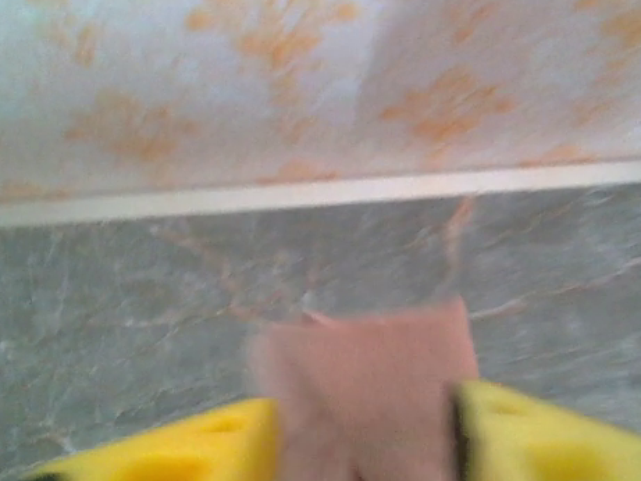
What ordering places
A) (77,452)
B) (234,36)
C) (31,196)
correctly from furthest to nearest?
1. (31,196)
2. (77,452)
3. (234,36)

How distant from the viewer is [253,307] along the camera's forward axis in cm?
25.2

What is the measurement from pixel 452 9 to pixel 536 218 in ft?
0.386

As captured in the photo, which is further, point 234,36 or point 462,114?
point 462,114

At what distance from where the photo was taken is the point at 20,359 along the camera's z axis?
248 millimetres

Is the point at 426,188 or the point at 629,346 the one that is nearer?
the point at 629,346

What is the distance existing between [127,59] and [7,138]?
0.081 m

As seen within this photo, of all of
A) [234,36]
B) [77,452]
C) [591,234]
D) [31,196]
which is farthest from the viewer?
[31,196]

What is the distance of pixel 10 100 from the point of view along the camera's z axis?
0.225m

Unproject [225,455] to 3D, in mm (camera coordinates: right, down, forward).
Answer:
(-12, 27, 73)

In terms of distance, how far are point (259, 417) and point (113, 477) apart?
0.072 ft

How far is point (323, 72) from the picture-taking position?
218 millimetres

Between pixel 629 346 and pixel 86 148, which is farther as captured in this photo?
pixel 86 148

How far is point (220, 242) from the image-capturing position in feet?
0.870

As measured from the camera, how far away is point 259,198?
27.3cm

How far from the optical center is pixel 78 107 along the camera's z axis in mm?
231

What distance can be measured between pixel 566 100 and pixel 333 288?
0.137m

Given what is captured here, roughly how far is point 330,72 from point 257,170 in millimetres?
72

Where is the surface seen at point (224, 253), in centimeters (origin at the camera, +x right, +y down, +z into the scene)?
(-4.5, 0.6, 26.3)

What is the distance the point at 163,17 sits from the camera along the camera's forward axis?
189 millimetres

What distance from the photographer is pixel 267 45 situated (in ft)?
0.666

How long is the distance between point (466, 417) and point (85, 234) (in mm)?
236

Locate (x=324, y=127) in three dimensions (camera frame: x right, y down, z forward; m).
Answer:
(0.002, -0.052, 0.250)
